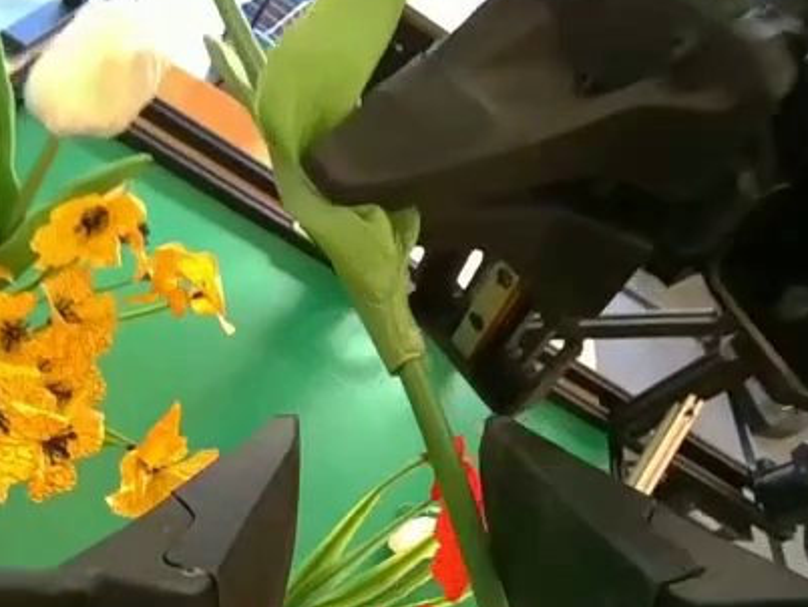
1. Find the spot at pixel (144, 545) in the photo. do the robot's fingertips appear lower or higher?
higher
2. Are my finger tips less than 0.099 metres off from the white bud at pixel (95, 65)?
no
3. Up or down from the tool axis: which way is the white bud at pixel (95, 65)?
up
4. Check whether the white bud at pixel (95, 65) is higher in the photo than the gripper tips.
yes
